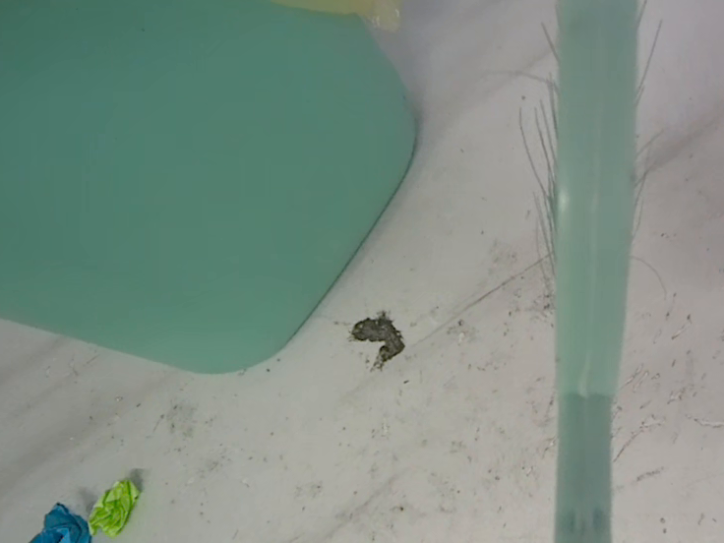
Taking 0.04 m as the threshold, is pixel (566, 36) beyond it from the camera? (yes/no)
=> Yes.
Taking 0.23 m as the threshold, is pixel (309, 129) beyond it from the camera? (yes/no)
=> Yes.
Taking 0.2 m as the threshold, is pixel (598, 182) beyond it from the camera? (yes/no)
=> No.
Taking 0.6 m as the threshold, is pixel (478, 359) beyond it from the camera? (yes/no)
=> No.
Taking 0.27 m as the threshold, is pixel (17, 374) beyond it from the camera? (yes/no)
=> Yes.
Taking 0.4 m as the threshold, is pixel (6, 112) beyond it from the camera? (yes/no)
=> No.
